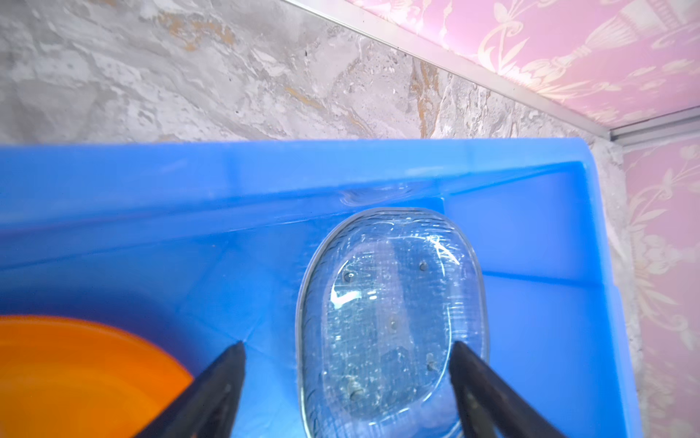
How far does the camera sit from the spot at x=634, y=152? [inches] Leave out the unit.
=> 17.9
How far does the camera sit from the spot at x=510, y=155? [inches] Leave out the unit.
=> 3.8
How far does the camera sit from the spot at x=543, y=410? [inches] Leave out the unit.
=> 6.3
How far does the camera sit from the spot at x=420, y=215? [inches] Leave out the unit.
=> 6.3
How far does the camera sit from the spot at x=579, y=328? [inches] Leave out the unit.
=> 5.5
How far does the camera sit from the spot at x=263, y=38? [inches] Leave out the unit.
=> 6.1
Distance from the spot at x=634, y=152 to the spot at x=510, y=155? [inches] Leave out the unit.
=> 23.4
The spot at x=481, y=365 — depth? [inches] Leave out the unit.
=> 3.1
